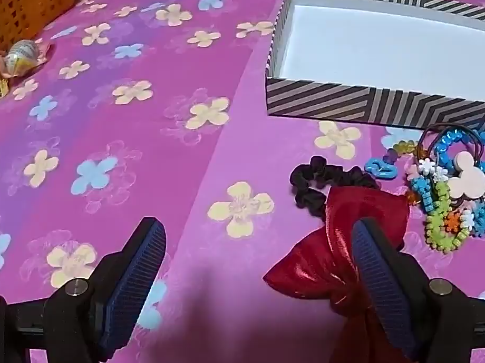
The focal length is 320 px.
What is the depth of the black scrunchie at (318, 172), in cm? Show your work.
True size ≈ 4.5 cm
Opposite edges: (295, 201), (356, 166)
Size in pixels = √((356 - 295)² + (201 - 166)²) = 70 px
Distance from the camera = focal length × true size / size in pixels = 320 × 4.5 / 70 = 20.6 cm
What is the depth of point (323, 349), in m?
0.14
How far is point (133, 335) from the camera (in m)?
0.14
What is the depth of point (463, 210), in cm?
17.4
